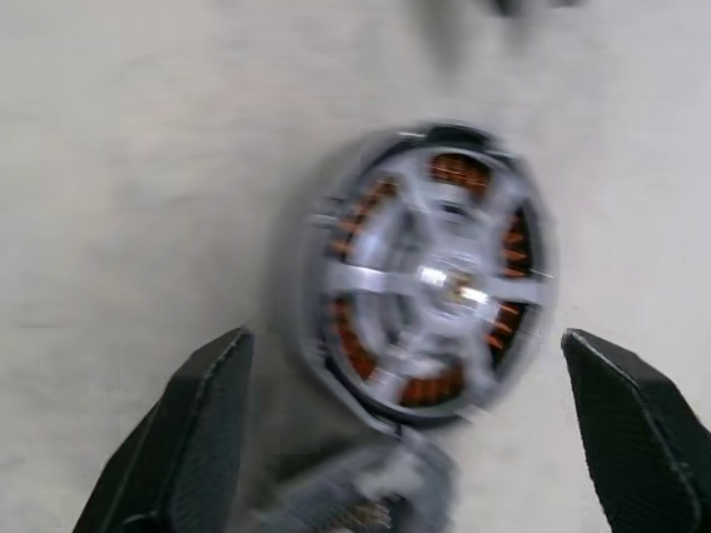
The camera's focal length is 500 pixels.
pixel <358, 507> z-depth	14.8 cm.
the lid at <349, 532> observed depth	14.9 cm.
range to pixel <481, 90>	17.9 cm.
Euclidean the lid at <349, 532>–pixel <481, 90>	15.6 cm.
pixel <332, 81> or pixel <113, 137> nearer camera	Pixel <113, 137>.
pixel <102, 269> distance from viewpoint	11.8 cm.
